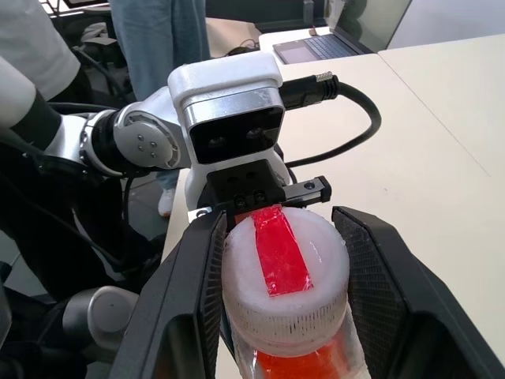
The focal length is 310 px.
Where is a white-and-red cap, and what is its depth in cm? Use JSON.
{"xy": [271, 283], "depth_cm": 8.0}
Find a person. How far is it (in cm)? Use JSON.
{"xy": [158, 47], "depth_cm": 102.0}
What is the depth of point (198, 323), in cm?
6.0
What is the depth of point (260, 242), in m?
0.088
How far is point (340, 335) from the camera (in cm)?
9.2
